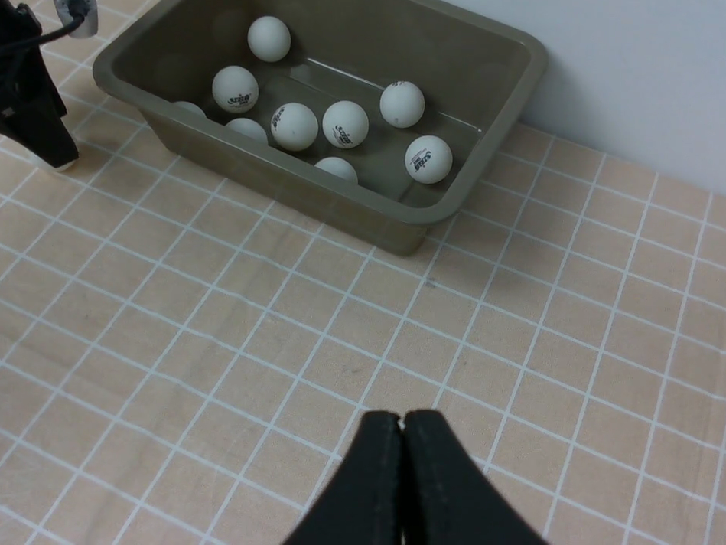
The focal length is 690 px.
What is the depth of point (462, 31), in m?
0.583
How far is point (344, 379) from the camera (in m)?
0.494
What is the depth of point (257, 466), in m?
0.457
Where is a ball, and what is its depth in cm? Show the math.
Pixel: (232, 84)
Edges: (212, 89), (258, 89)
Size in the image = 258 - 212 = 46 px
Physical size: about 3.9 cm
Distance from the camera = focal length * physical size / size in the image = 690 * 3.9 / 46 = 58.5 cm
